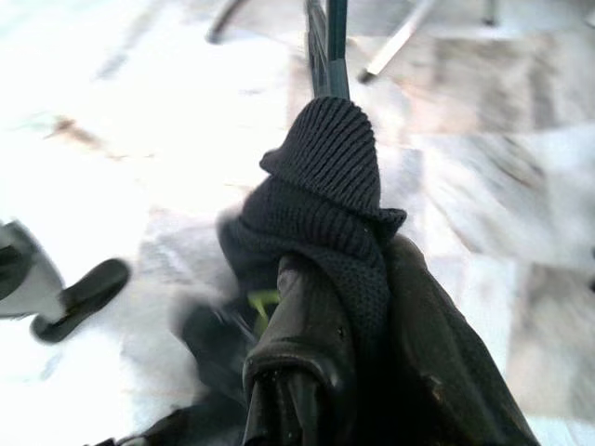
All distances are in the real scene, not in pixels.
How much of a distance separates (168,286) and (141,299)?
55mm

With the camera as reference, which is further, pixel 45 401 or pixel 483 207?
pixel 483 207

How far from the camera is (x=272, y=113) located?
2.936 feet

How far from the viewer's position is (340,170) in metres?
0.078

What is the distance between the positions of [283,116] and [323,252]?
0.862 metres

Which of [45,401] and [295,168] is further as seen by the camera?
[45,401]

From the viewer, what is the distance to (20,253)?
44.1cm

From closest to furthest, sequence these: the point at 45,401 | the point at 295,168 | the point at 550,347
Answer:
the point at 295,168, the point at 45,401, the point at 550,347

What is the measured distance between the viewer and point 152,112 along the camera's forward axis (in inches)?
34.03

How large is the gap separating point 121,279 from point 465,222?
2.477 ft

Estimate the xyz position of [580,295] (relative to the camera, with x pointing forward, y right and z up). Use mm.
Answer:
(847, 647, -178)

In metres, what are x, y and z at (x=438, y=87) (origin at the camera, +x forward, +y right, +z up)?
(0.969, 0.367, 0.339)

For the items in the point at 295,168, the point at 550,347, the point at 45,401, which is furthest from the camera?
the point at 550,347

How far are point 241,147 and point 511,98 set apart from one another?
731 mm

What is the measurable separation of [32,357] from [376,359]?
813 millimetres

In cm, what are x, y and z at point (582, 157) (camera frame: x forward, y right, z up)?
(95.5, 73.4, 15.5)

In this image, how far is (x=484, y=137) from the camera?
93.8cm

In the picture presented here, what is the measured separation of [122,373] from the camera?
0.674 meters

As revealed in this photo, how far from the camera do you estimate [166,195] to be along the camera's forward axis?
79.9 cm

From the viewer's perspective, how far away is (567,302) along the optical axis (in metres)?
0.838

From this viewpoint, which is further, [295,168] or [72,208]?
[72,208]

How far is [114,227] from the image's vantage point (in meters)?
0.763

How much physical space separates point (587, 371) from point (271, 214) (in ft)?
3.298
